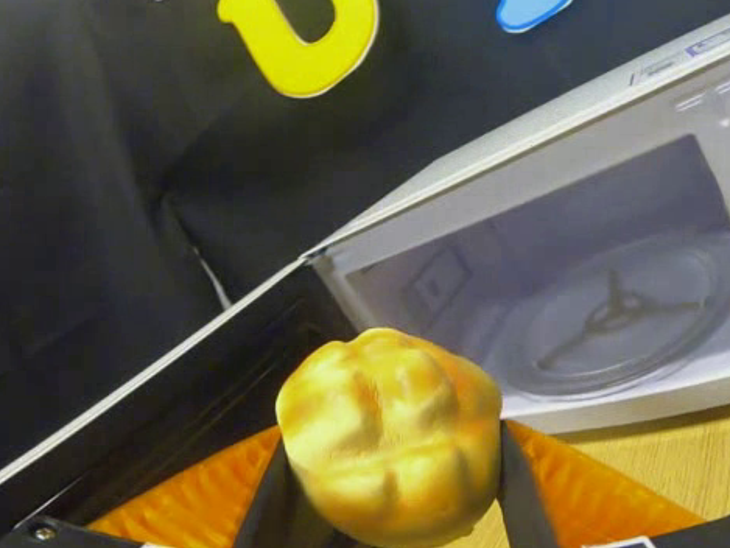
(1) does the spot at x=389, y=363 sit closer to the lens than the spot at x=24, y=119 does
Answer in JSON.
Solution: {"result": true}
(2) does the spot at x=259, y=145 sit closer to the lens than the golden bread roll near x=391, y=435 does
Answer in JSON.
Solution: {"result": false}
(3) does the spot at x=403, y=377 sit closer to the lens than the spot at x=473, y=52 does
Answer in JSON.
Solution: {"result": true}
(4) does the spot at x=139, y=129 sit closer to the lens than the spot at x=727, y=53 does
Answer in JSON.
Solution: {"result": false}
